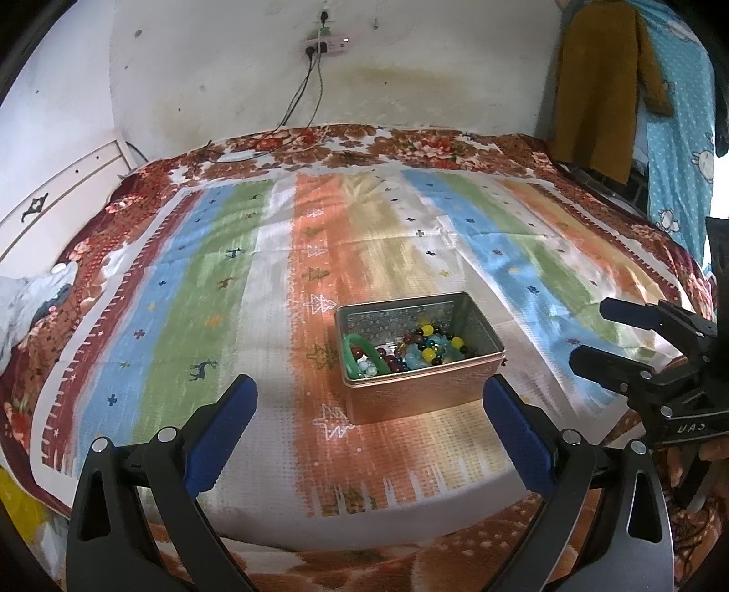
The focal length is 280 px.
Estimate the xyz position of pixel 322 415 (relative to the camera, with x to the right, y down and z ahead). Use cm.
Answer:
(-4.3, 10.6, 24.0)

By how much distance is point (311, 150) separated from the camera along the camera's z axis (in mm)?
879

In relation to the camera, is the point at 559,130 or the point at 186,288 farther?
the point at 559,130

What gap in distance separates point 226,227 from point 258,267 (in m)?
0.184

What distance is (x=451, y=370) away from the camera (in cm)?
21.1

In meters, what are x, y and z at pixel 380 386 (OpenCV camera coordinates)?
(0.008, 0.065, 0.205)

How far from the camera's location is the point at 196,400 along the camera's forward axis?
23.6 cm

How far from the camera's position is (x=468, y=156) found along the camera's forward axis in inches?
37.32

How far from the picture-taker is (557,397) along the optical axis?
243 mm

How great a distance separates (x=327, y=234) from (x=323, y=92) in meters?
0.818

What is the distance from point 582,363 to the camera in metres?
0.116

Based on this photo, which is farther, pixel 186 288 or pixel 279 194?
pixel 279 194

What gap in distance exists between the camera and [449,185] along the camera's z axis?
28.82 inches

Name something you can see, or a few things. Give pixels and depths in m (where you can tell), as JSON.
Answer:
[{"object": "floral blanket", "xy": [410, 145], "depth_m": 0.939}, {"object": "green bangle", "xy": [354, 353]}, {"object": "striped cloth", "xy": [227, 296], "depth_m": 0.358}, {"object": "open metal tin", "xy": [417, 390], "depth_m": 0.218}]

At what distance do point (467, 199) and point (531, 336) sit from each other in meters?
0.462

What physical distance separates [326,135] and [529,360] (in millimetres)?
1039

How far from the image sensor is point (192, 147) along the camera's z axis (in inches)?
34.93
